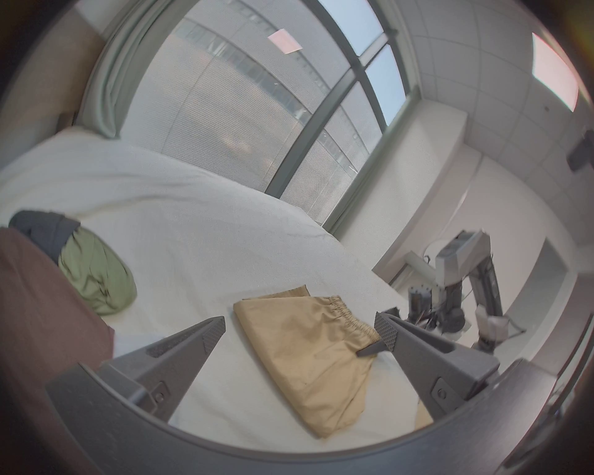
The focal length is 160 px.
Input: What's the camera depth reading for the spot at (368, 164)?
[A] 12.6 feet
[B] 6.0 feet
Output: B
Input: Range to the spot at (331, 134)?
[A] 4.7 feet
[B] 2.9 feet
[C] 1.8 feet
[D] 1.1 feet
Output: A
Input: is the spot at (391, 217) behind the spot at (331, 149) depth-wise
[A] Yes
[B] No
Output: A
